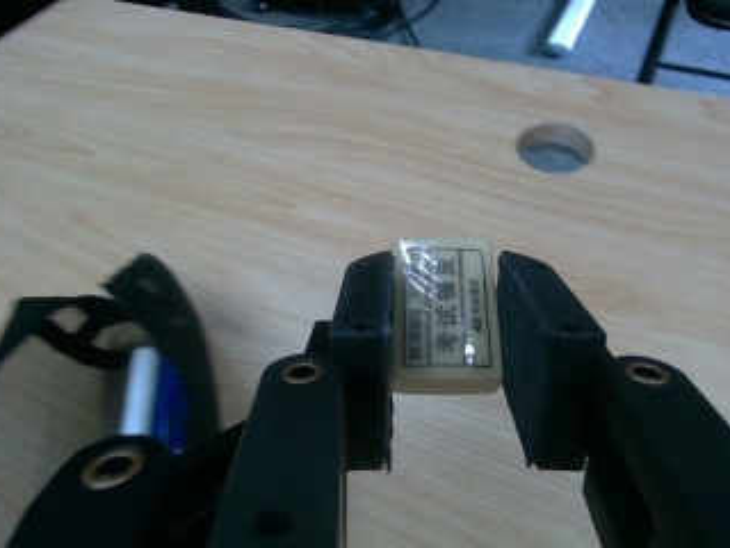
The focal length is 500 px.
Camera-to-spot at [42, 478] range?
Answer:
Around 24.0 centimetres
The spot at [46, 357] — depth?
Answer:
Around 28.0 centimetres
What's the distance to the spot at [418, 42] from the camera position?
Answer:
Around 150.2 centimetres
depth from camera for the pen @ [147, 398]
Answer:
Around 23.7 centimetres
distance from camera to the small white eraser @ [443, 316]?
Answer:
Around 9.9 centimetres
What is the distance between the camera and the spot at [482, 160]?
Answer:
Around 32.0 centimetres
